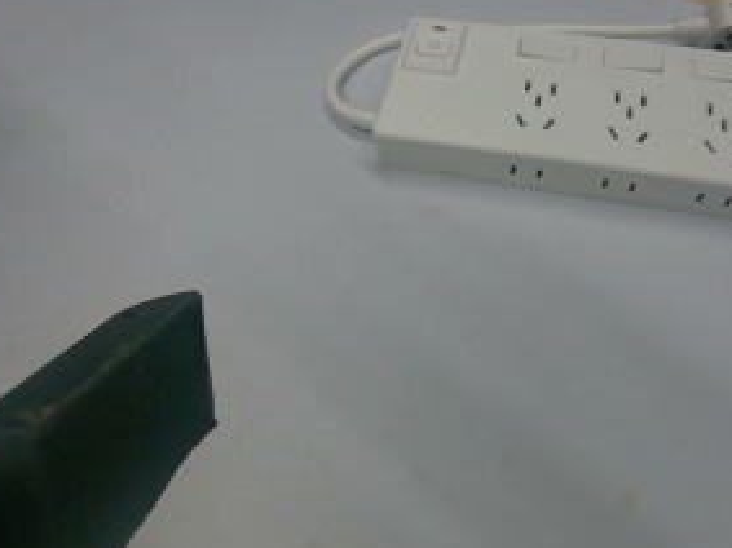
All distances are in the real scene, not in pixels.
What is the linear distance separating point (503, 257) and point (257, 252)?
117mm

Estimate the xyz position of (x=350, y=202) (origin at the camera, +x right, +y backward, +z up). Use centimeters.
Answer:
(-0.7, -28.4, 3.6)

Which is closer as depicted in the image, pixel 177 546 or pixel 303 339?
pixel 177 546

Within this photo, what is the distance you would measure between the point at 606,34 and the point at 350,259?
0.19m

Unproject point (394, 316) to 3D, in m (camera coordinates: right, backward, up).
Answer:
(0.013, -0.252, -0.019)

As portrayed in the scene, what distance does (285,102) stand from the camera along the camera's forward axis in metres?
0.32

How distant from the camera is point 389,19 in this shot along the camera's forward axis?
34.5cm

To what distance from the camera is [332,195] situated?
288 millimetres

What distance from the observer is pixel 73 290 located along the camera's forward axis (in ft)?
0.93

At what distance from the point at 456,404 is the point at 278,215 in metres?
0.13

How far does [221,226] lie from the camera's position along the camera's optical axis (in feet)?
0.94

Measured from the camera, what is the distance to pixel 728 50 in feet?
0.93

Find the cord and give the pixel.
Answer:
[334, 91]

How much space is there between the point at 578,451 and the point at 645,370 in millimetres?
45

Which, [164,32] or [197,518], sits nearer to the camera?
[197,518]

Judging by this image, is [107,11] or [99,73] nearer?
[99,73]

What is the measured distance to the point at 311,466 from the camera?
0.741ft

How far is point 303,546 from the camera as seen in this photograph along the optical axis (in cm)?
21.2
